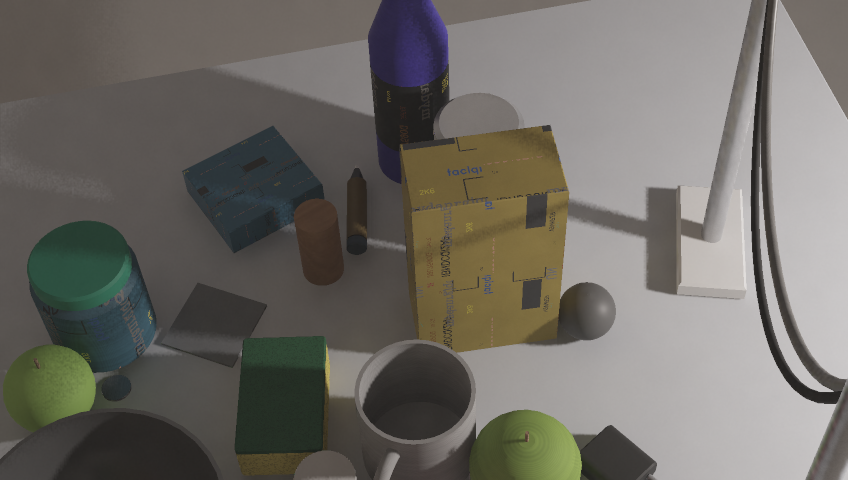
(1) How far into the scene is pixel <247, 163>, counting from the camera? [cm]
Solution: About 107.3 cm.
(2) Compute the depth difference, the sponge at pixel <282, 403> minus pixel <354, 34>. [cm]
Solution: About -158.8 cm.
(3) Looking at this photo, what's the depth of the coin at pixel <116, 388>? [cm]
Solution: About 97.7 cm.
